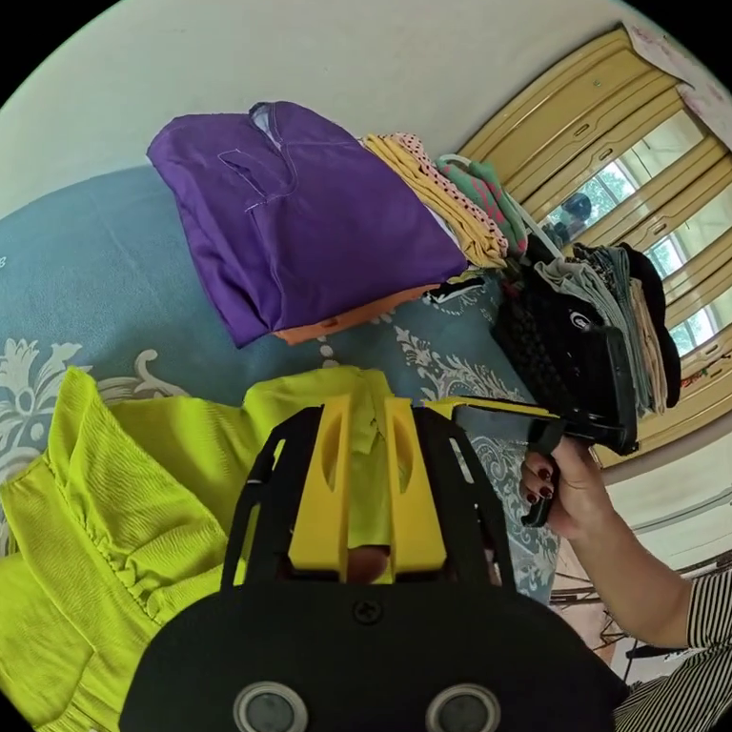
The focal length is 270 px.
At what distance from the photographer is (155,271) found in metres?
0.25

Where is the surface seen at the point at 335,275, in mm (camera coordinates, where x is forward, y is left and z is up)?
(254, 29, 87)

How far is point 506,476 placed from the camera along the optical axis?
1.257 feet

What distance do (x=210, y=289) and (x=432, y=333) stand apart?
35.7 cm

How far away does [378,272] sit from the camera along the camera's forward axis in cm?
28.7

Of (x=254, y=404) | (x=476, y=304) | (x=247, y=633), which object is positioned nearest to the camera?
(x=247, y=633)

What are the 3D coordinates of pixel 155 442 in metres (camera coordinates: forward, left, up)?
(0.151, 0.151, -0.048)

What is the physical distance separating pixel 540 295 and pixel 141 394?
30.39 inches

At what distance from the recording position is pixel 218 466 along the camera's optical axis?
0.17 metres

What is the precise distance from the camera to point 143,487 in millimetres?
133

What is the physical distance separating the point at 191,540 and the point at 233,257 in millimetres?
235

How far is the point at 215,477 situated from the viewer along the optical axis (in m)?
0.16

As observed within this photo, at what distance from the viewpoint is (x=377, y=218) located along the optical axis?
12.82 inches

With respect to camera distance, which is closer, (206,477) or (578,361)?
(206,477)

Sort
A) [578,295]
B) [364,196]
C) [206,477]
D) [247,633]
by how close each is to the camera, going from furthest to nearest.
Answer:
[578,295] → [364,196] → [206,477] → [247,633]

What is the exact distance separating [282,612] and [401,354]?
0.37 m

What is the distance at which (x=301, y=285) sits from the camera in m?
0.23

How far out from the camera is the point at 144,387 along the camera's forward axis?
0.19 metres

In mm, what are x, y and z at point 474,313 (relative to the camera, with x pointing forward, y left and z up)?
(628, -263, 136)

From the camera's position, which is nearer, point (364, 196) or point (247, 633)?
point (247, 633)

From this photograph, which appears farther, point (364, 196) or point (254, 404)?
point (364, 196)

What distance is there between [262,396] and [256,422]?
2.4cm

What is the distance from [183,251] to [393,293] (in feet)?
0.87
